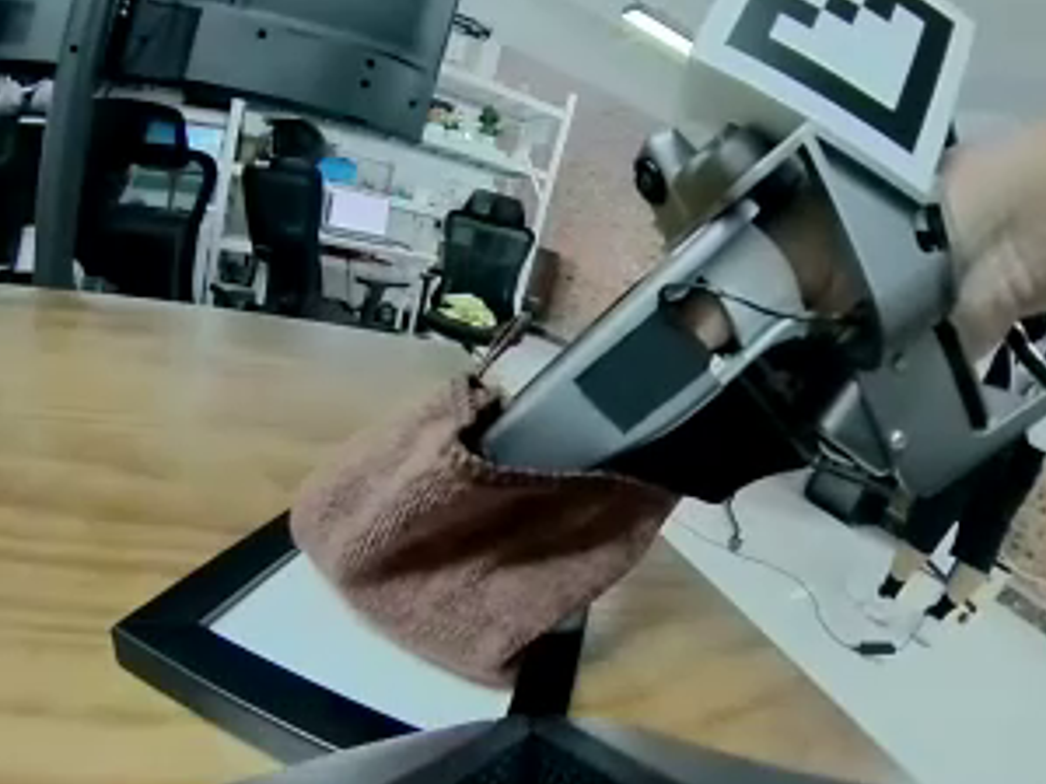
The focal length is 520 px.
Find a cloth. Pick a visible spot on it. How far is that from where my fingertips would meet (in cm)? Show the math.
Where the fingertips would meet: pixel (540, 690), depth ≈ 11.0 cm
Cloth: pixel (470, 558), depth ≈ 13.5 cm
Ahead = object depth - fingertip depth = 13.5 - 11.0 = 2.5 cm
Right of the fingertips ≈ -1.7 cm
Down from the fingertips ≈ -2.5 cm
Distance = √(ahead² + right² + down²) = √(2.5² + (-1.7)² + (-2.5)²) = 3.9 cm
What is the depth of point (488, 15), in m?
2.927
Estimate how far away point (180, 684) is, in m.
0.108
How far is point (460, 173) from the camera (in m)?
3.332
